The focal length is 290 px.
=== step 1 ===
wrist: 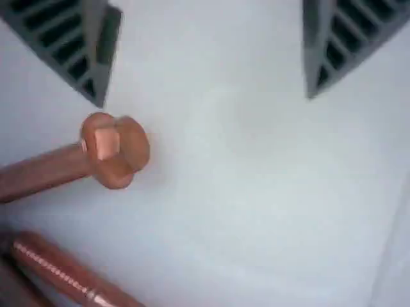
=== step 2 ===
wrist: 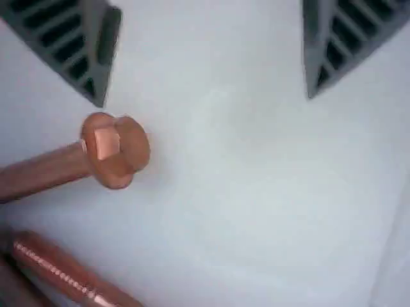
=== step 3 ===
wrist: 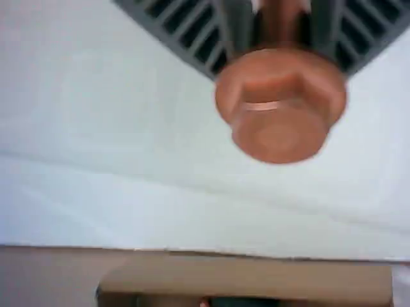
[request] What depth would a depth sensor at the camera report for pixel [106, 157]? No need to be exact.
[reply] 32 centimeters
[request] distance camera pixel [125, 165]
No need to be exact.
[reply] 32 centimeters
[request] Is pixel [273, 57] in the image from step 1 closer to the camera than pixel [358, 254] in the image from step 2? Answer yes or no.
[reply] no
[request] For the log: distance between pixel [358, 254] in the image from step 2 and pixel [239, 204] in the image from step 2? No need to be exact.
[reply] 7 centimeters
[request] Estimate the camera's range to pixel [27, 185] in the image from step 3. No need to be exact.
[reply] 30 centimeters
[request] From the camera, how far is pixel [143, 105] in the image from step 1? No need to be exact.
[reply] 16 centimeters
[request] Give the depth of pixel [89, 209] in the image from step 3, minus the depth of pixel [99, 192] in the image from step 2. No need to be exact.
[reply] 16 centimeters
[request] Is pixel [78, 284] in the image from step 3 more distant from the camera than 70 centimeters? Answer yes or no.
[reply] no
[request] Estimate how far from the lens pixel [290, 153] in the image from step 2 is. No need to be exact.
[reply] 17 centimeters
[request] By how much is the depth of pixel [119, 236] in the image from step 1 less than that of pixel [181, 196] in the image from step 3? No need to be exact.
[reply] 18 centimeters
